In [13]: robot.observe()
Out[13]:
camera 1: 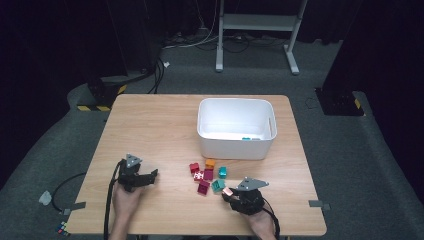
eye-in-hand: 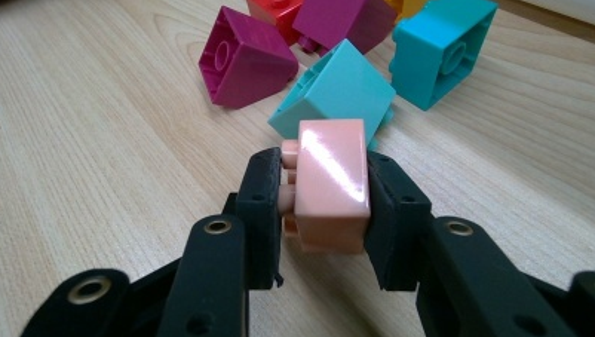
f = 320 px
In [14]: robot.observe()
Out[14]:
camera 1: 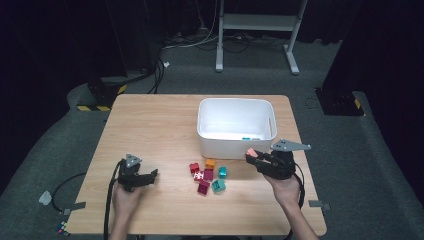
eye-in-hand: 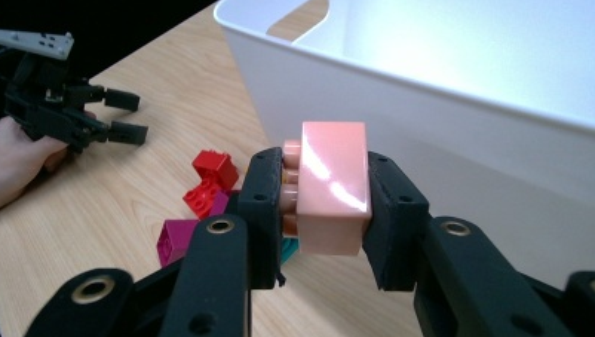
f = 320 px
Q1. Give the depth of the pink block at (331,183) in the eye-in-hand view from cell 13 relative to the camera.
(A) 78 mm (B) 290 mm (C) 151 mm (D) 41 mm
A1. (A) 78 mm

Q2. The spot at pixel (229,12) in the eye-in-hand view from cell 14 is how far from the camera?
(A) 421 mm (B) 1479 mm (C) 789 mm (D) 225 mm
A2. (D) 225 mm

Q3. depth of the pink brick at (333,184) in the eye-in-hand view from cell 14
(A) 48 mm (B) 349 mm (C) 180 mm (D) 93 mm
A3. (D) 93 mm

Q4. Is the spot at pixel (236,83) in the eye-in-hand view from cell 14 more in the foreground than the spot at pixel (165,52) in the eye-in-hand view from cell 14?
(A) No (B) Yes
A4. (B) Yes

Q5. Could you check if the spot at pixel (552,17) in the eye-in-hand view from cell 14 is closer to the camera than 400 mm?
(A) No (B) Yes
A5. (B) Yes

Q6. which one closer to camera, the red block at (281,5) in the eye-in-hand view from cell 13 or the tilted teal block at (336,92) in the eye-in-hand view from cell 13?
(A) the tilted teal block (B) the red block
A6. (A) the tilted teal block

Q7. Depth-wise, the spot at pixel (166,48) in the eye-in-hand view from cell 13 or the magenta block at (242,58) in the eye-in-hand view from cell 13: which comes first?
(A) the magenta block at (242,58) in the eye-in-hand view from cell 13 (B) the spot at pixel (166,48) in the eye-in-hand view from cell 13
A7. (A) the magenta block at (242,58) in the eye-in-hand view from cell 13

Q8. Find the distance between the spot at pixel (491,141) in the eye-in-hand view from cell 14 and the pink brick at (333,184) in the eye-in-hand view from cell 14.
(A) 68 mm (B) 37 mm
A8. (A) 68 mm

